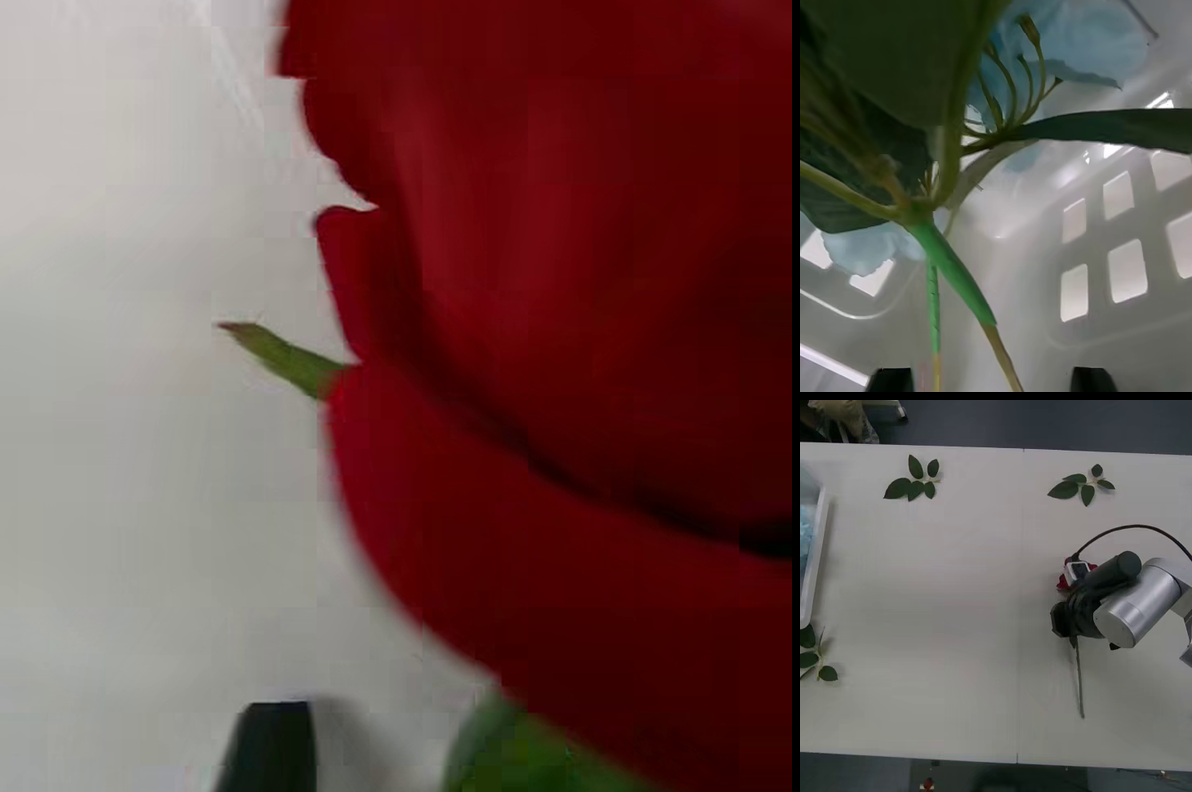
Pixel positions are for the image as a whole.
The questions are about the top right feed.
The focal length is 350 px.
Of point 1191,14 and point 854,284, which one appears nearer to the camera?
point 1191,14

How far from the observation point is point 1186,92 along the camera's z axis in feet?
0.46

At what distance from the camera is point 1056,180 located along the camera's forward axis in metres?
0.18

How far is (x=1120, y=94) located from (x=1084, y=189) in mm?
49

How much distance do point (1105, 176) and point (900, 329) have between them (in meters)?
0.12

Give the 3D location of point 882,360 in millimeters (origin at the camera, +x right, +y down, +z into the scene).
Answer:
(-50, 72, 149)

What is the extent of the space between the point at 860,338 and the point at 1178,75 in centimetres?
17.0

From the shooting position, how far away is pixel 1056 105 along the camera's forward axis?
15.3cm

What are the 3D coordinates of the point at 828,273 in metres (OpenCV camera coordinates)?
(-0.074, 0.034, 0.153)

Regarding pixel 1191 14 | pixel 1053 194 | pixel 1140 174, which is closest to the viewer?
pixel 1191 14

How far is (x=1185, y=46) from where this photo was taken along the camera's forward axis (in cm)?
13.0

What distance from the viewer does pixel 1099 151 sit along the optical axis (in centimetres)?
16.8

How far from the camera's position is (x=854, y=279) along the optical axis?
0.520 feet

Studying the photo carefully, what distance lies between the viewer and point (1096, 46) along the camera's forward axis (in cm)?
12.5

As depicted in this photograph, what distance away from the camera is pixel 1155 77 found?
13.9 cm

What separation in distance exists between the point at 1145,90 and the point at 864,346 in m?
0.16

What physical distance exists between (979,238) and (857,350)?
9.5 cm

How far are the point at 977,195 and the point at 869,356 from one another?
10.0 centimetres

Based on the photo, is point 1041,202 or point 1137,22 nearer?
point 1137,22

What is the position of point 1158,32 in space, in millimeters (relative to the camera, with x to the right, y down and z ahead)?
(60, -60, 129)

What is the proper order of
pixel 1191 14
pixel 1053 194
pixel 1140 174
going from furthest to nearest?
1. pixel 1053 194
2. pixel 1140 174
3. pixel 1191 14

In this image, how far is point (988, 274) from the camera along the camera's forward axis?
20.6 centimetres
